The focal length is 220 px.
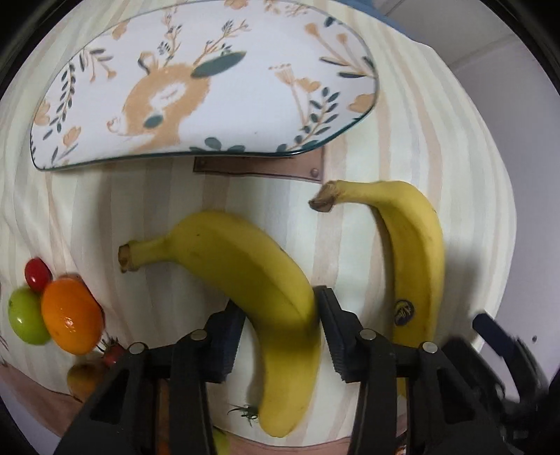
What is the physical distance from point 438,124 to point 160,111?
210mm

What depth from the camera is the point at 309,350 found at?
101 mm

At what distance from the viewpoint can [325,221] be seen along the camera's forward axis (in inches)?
4.62

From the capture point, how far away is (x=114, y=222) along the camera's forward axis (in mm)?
103

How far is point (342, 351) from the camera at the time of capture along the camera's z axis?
72mm

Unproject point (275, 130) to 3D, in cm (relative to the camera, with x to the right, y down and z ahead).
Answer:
(-0.3, -5.8, 10.6)

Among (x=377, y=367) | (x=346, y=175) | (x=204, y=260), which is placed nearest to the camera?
(x=377, y=367)

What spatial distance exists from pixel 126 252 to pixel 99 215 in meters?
0.04

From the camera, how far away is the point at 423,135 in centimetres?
12.4

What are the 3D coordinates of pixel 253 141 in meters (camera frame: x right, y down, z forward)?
(-0.014, -0.050, 0.103)

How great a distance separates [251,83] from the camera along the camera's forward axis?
10.5 centimetres

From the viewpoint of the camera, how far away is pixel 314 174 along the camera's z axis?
0.11 m

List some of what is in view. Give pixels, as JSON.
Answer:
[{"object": "green fruit", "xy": [25, 315]}, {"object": "white deer-patterned plate", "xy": [245, 53]}]

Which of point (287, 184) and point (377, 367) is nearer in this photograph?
point (377, 367)

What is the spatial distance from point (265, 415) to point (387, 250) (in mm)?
138

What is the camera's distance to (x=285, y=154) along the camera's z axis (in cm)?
10.3

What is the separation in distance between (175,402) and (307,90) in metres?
0.16

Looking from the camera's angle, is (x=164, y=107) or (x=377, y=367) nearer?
(x=377, y=367)
